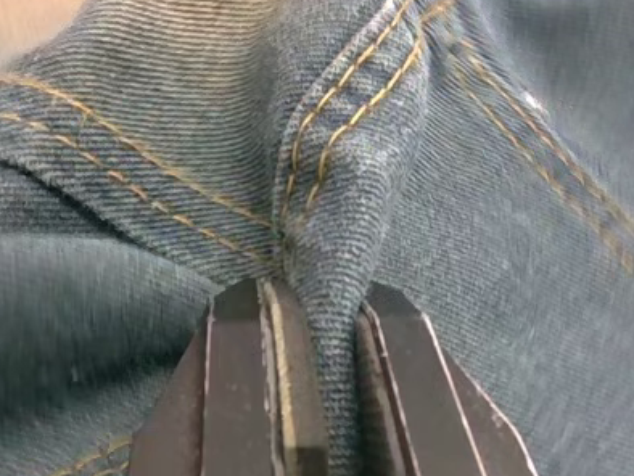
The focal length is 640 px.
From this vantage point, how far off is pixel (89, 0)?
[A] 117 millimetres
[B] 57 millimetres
A
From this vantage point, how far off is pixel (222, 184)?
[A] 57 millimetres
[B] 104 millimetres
B
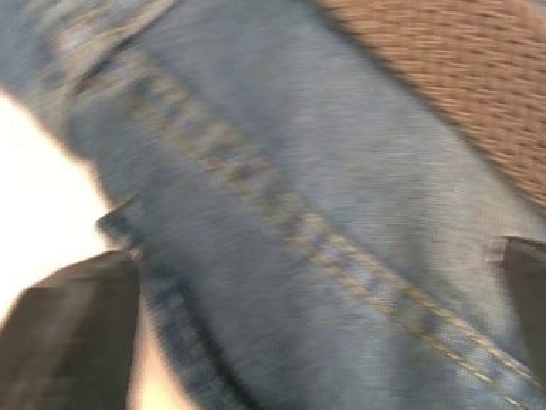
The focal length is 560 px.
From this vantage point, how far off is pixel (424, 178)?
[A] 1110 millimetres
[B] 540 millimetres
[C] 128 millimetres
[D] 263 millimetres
C
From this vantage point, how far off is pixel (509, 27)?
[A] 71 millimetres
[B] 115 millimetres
B
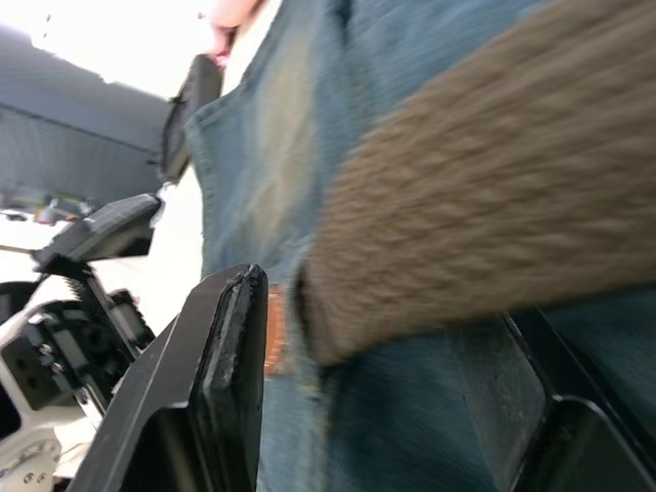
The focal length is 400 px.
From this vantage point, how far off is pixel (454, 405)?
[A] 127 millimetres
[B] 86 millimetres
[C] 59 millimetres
B
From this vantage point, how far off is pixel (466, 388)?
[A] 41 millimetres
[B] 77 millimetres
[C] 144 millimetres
B
